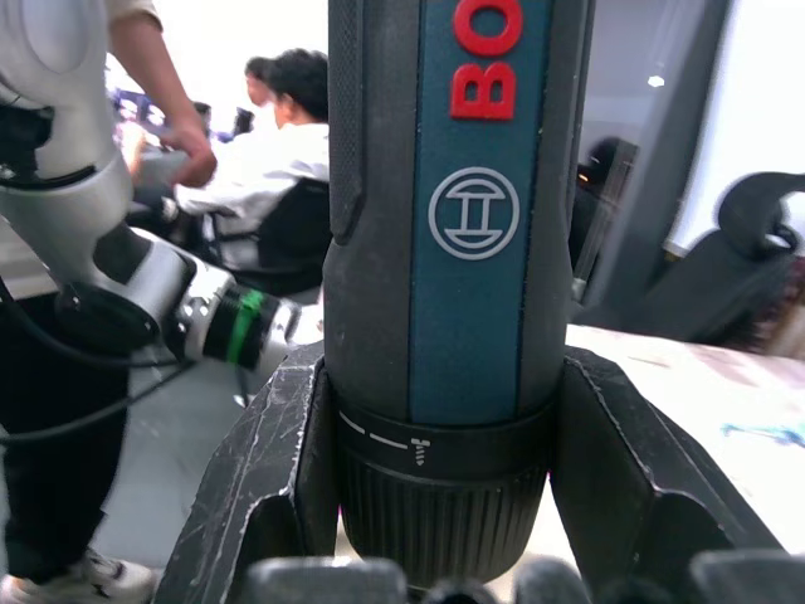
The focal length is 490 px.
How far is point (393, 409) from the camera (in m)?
0.072
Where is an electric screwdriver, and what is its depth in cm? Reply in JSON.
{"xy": [454, 93], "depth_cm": 6.0}
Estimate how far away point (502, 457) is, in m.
0.074
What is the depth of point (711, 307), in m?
0.832
